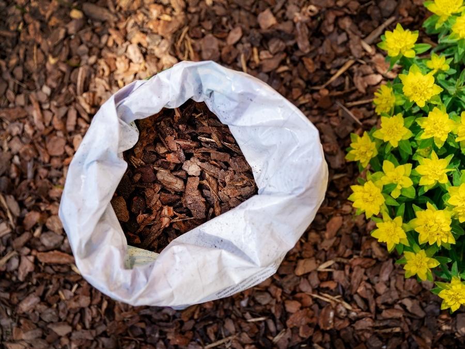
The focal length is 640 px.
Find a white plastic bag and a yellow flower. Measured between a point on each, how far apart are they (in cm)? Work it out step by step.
White plastic bag: pixel (222, 235), depth ≈ 87.5 cm
Yellow flower: pixel (419, 86), depth ≈ 88.1 cm
Difference in the image plane ≈ 33.9 cm
Depth difference = 88.1 - 87.5 = 0.6 cm
Straight-line distance = √(difference in the image plane² + depth difference²) = √(33.9² + 0.6²) = 33.9 cm
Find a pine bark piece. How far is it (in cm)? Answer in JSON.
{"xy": [194, 198], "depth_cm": 94.9}
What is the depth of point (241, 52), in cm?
107.9
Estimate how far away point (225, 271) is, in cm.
86.1
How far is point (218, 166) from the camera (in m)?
0.952
